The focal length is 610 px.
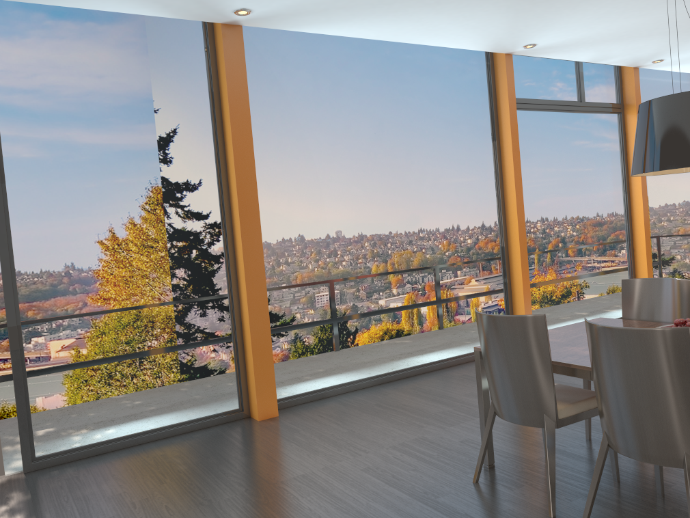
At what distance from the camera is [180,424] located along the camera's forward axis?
4.71 metres

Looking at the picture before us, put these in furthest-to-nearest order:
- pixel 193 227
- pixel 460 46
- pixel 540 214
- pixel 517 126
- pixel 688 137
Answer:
pixel 540 214, pixel 517 126, pixel 460 46, pixel 193 227, pixel 688 137

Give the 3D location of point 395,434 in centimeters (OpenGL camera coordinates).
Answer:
(36, -123, -426)

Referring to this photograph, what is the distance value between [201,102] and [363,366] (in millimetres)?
2711

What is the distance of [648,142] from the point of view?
2877 mm

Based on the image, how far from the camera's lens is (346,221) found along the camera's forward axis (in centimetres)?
551

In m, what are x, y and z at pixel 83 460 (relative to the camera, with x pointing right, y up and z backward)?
(-1.84, -1.42, -4.28)

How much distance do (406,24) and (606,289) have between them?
4.27 metres

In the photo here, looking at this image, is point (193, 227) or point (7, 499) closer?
point (7, 499)

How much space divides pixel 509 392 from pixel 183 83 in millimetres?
3375

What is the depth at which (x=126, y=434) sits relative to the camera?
4508mm

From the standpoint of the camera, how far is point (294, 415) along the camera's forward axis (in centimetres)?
493

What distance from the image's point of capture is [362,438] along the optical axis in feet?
13.9

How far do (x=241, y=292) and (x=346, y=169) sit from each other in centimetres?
152

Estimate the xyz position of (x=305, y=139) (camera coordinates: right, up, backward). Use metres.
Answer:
(-0.34, 1.05, -5.30)

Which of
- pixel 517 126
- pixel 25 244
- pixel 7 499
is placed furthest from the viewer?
pixel 517 126

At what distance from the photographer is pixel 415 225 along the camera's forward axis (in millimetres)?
5928

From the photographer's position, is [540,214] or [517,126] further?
[540,214]

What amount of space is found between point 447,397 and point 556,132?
3624 mm

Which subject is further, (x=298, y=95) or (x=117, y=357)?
(x=298, y=95)

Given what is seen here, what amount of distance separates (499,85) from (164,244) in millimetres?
3899

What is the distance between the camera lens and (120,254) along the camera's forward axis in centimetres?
449

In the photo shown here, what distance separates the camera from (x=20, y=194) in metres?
4.15
